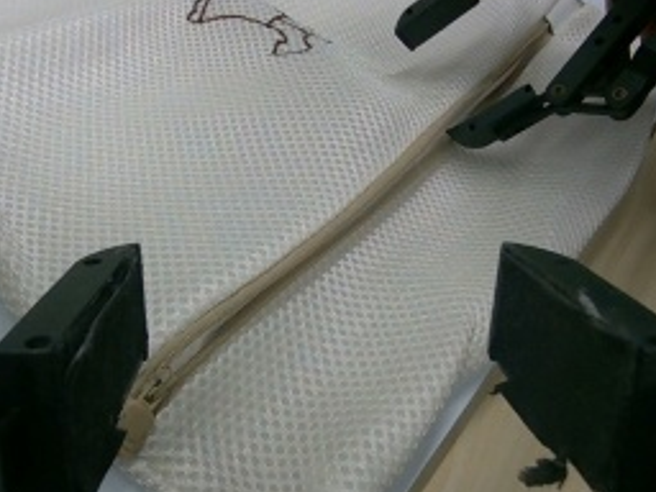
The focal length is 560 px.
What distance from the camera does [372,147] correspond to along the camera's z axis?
27.0 centimetres

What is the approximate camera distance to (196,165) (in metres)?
0.241

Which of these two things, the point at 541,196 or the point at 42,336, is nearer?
the point at 42,336

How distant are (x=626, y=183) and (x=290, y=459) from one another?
0.800ft

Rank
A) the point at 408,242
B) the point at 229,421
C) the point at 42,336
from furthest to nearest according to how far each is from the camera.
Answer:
1. the point at 408,242
2. the point at 229,421
3. the point at 42,336

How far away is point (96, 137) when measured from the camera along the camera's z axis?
0.237 metres

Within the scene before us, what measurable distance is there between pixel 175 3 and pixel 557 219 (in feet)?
0.743

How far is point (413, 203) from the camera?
260mm

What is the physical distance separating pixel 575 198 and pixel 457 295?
10.3 centimetres

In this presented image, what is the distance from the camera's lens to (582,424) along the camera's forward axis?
0.260 feet

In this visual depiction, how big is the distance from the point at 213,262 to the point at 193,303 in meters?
0.020

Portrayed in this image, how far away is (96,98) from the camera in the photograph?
0.817 ft

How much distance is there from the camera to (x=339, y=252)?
0.757ft

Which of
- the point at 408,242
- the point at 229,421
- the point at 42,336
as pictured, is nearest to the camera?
the point at 42,336

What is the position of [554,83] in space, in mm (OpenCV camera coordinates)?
(99, -72, 254)

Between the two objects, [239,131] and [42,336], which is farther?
[239,131]

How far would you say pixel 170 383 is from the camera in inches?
6.95

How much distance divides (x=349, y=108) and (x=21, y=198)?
160mm

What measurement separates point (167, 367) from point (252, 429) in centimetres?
3.4

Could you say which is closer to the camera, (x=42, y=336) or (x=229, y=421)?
(x=42, y=336)

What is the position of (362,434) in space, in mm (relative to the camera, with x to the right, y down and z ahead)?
(11, 63, 187)

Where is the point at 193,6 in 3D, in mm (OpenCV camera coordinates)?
(-73, -130, 294)

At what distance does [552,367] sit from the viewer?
0.282 ft
